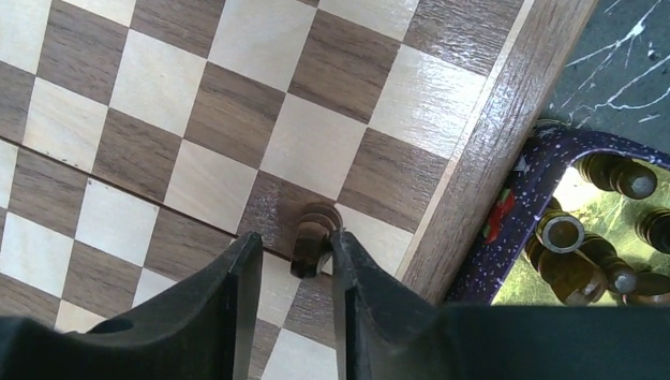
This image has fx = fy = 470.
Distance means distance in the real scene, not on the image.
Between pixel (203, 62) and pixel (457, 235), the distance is 11.0 cm.
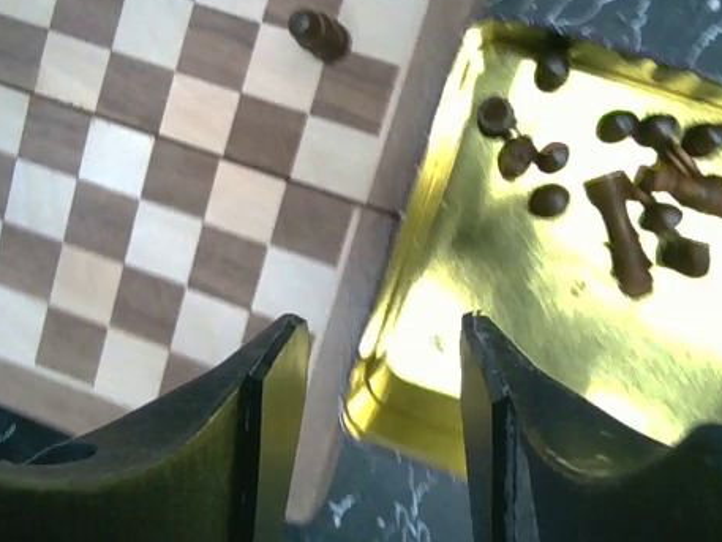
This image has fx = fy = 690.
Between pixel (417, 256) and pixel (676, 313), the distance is 11.2 cm.
